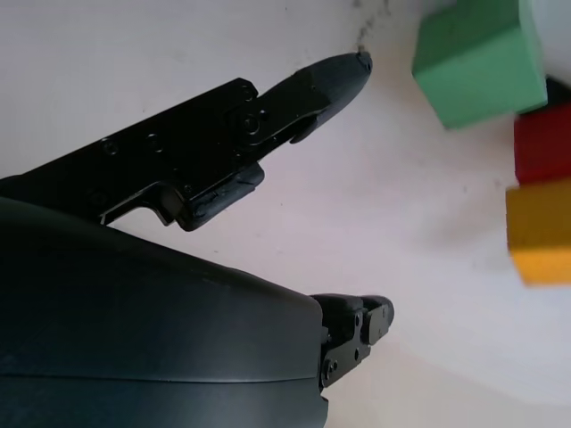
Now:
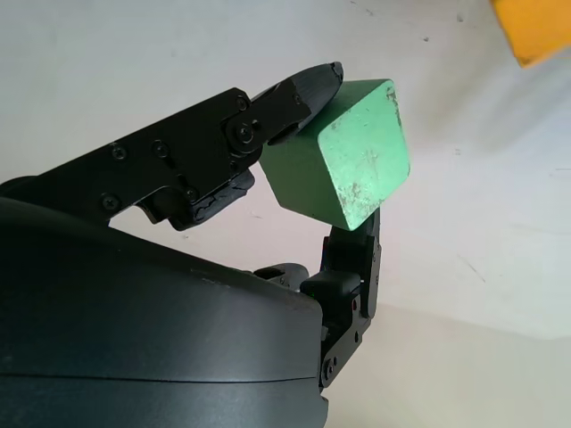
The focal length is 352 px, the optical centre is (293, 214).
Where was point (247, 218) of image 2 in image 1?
[270, 256]
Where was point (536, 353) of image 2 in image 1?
[507, 406]
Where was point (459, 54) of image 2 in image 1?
[486, 202]
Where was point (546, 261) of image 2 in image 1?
[530, 348]
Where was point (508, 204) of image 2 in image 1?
[505, 303]
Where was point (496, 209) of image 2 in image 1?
[493, 303]
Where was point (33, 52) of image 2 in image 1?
[118, 108]
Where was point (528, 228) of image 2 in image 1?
[519, 323]
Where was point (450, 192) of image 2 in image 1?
[455, 283]
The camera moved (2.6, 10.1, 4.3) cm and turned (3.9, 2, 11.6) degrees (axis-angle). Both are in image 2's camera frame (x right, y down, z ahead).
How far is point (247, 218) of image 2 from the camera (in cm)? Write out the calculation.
Match in image 1: (270, 256)
Lens distortion: small
Without the rotation = (270, 256) rotated by (-3.9, -2, -11.6) degrees = (269, 286)
Disparity in y = 286 - 218 = 68 px
Pixels from centre = 286 - 214 = 72 px
Depth = (focal length * move down - pixels from centre * move ahead) / disparity = (352 * 10.1 - 72 * 4.3) / 68 = (3555.2 - 309.6) / 68 = 3245.6 / 68 = 47.7 cm
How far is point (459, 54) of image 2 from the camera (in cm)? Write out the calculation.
Match in image 1: (486, 202)
Lens distortion: small
Without the rotation = (486, 202) rotated by (-3.9, -2, -11.6) degrees = (466, 189)
Disparity in y = 189 - 54 = 135 px
Pixels from centre = 189 - 214 = -25 px
Depth = (focal length * move down - pixels from centre * move ahead) / disparity = (352 * 10.1 - (-25) * 4.3) / 135 = (3555.2 - (-107.5)) / 135 = 3662.7 / 135 = 27.1 cm
